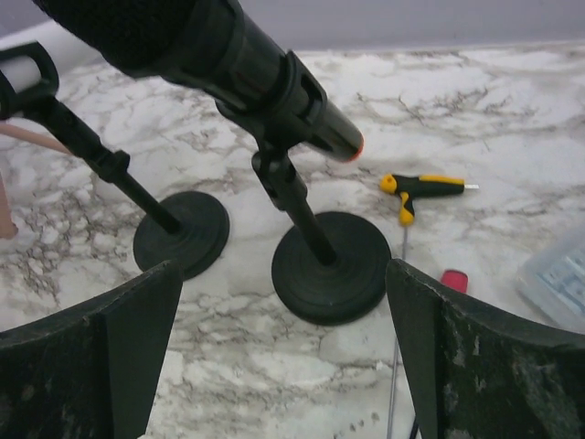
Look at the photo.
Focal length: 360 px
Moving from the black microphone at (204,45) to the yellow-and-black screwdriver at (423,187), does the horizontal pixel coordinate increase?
Yes.
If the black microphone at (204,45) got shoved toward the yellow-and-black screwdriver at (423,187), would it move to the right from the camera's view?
Yes.
